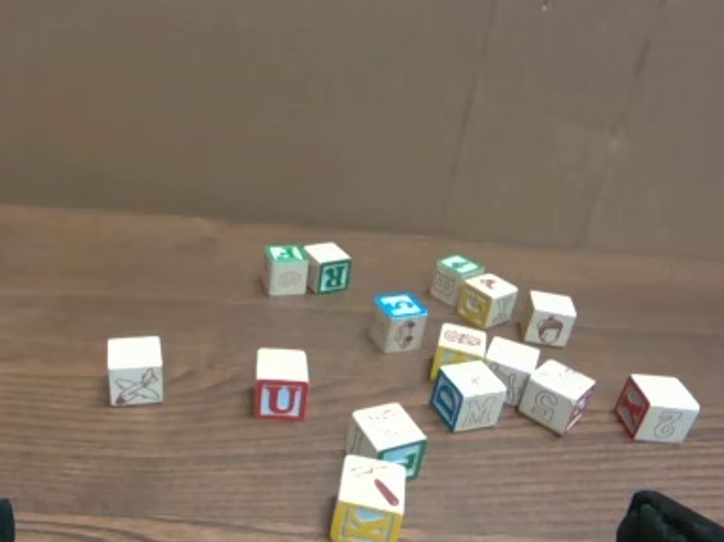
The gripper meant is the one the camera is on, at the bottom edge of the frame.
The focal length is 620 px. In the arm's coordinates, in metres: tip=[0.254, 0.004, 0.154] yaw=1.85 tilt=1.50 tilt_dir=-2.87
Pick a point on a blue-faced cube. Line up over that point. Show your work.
Blue-faced cube: at (386, 437)
Where the gripper would land: below the image
Error right in the image ≈ 0.061 m
Error up in the image ≈ 0.172 m
Image right, in the arm's axes = (cos(yaw), sin(yaw)) = (cos(1.85), sin(1.85)) = (-0.276, 0.961)
Image up, in the arm's axes = (-sin(yaw), cos(yaw)) = (-0.961, -0.276)
Move = error right * image right + error up * image up = 0.061 * (-0.276, 0.961) + 0.172 * (-0.961, -0.276) = (-0.182, 0.011) m
Target = tip + move = (0.254, 0.004) + (-0.182, 0.011) = (0.072, 0.015) m
Distance to move = sqrt((-0.182)^2 + 0.011^2) = 0.182 m
Lined up before the move (within 0.02 m)? 0.182 >= 0.02, so no
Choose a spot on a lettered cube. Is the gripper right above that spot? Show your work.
Lettered cube: at (369, 512)
Where the gripper would land: below the image
Error right in the image ≈ 0.048 m
Error up in the image ≈ 0.126 m
Image right, in the arm's axes = (cos(yaw), sin(yaw)) = (cos(1.85), sin(1.85)) = (-0.276, 0.961)
Image up, in the arm's axes = (-sin(yaw), cos(yaw)) = (-0.961, -0.276)
Move = error right * image right + error up * image up = 0.048 * (-0.276, 0.961) + 0.126 * (-0.961, -0.276) = (-0.134, 0.011) m
Target = tip + move = (0.254, 0.004) + (-0.134, 0.011) = (0.120, 0.015) m
Distance to move = sqrt((-0.134)^2 + 0.011^2) = 0.134 m
Lined up (within 0.02 m)? 0.134 >= 0.02, so no
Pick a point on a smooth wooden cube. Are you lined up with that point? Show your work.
Smooth wooden cube: at (133, 352)
Where the gripper would land: below the image
Error right in the image ≈ -0.079 m
Error up in the image ≈ 0.228 m
Image right, in the arm's axes = (cos(yaw), sin(yaw)) = (cos(1.85), sin(1.85)) = (-0.276, 0.961)
Image up, in the arm's axes = (-sin(yaw), cos(yaw)) = (-0.961, -0.276)
Move = error right * image right + error up * image up = -0.079 * (-0.276, 0.961) + 0.228 * (-0.961, -0.276) = (-0.197, -0.139) m
Target = tip + move = (0.254, 0.004) + (-0.197, -0.139) = (0.057, -0.135) m
Distance to move = sqrt((-0.197)^2 + (-0.139)^2) = 0.241 m
Lined up (within 0.02 m)? 0.241 >= 0.02, so no
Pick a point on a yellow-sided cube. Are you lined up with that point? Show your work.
Yellow-sided cube: at (462, 340)
Where the gripper would land: below the image
Error right in the image ≈ 0.122 m
Error up in the image ≈ 0.265 m
Image right, in the arm's axes = (cos(yaw), sin(yaw)) = (cos(1.85), sin(1.85)) = (-0.276, 0.961)
Image up, in the arm's axes = (-sin(yaw), cos(yaw)) = (-0.961, -0.276)
Move = error right * image right + error up * image up = 0.122 * (-0.276, 0.961) + 0.265 * (-0.961, -0.276) = (-0.288, 0.044) m
Target = tip + move = (0.254, 0.004) + (-0.288, 0.044) = (-0.034, 0.048) m
Distance to move = sqrt((-0.288)^2 + 0.044^2) = 0.291 m
Lined up (within 0.02 m)? 0.291 >= 0.02, so no
